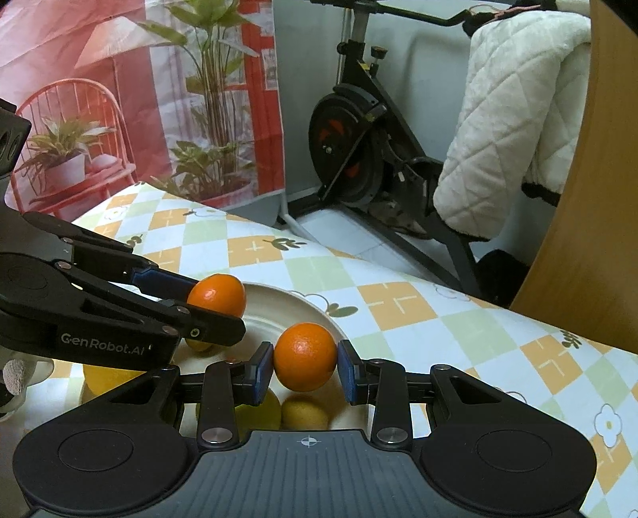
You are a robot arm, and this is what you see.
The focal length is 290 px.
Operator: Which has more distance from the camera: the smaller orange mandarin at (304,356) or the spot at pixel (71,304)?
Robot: smaller orange mandarin at (304,356)
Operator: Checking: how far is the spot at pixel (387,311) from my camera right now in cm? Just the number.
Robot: 24.2
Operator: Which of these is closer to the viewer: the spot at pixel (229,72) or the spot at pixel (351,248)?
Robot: spot at pixel (229,72)
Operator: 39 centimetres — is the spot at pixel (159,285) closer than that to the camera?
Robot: Yep.
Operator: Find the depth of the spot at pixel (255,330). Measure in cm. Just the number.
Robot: 22.1
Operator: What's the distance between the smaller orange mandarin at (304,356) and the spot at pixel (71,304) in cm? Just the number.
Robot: 10.3
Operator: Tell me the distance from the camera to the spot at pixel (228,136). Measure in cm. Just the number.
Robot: 85.2
